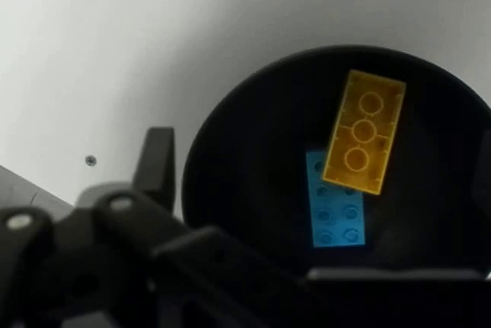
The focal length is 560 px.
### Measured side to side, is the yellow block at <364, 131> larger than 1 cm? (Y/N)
Y

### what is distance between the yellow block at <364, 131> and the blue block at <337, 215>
6.8 cm

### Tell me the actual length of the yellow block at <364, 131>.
6.2 cm

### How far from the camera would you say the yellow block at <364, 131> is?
29.6 cm

